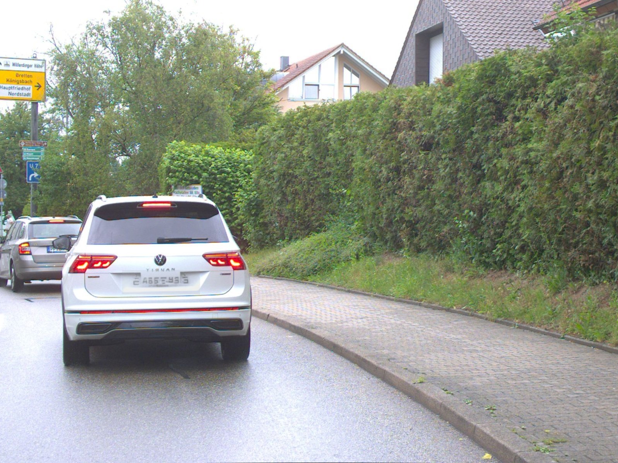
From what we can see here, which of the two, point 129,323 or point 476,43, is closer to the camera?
point 129,323

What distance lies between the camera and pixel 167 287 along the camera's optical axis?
12.0 metres

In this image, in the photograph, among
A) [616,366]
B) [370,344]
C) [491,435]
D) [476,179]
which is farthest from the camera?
[476,179]

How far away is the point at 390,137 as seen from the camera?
2249 cm

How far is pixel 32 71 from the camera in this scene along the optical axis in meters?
46.2

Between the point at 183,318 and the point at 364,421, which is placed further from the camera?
the point at 183,318

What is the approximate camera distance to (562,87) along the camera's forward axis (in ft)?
51.0

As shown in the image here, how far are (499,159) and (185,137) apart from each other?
26.5 meters

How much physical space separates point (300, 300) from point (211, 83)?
959 inches

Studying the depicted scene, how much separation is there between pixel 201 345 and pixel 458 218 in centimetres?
771

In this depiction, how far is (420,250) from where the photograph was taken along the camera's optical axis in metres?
21.9

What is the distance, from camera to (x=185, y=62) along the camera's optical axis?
148 ft

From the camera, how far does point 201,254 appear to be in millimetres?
12005

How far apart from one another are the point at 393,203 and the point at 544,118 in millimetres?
6847

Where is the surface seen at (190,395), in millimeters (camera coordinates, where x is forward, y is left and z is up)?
(11327, 1013, -1396)

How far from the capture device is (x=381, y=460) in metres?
8.01

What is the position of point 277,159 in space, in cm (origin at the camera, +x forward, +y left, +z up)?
(3168, 74, 172)

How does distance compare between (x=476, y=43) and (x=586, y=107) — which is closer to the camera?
(x=586, y=107)

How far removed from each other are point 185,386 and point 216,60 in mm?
33801

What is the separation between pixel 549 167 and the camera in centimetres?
1558

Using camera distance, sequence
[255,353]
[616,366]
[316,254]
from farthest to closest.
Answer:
[316,254], [255,353], [616,366]

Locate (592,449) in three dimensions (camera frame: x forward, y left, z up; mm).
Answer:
(7776, -1665, -1273)

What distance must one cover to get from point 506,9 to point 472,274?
31.9 metres
